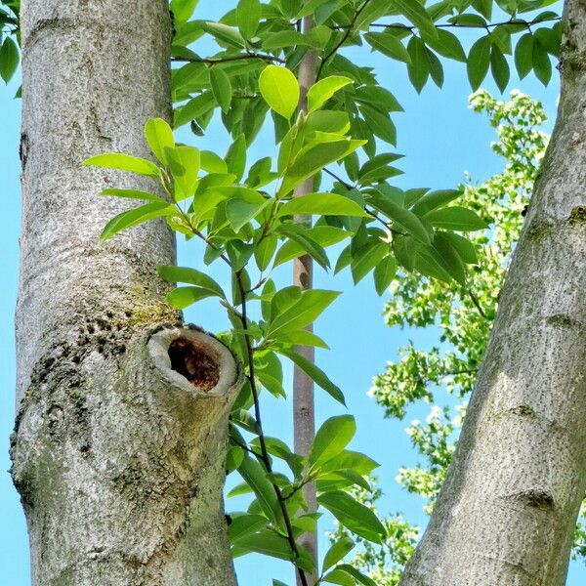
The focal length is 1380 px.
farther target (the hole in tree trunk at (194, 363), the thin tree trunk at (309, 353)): thin tree trunk
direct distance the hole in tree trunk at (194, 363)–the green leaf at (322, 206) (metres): 0.2
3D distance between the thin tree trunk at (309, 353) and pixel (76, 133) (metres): 0.4
